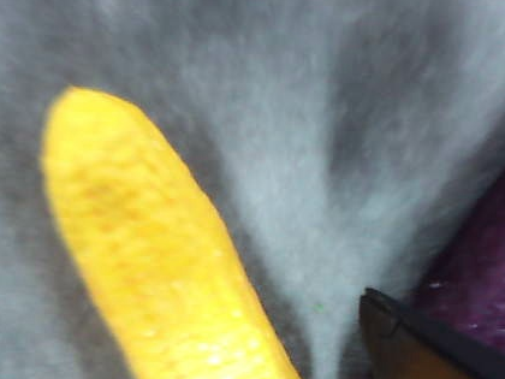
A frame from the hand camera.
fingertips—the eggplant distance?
8.9 centimetres
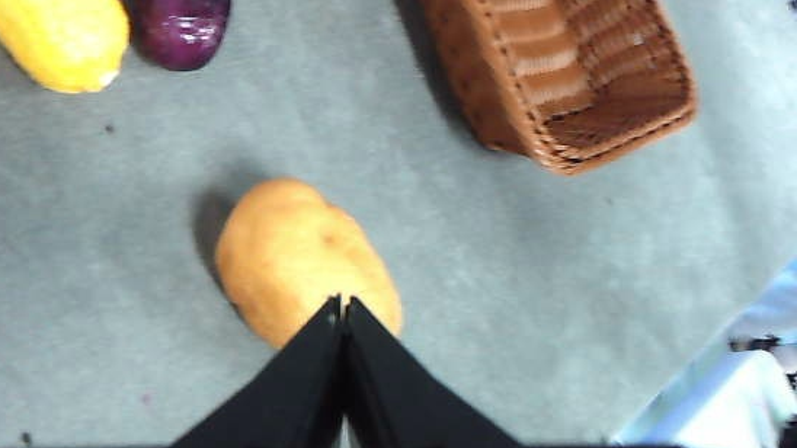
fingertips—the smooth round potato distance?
12.2 centimetres
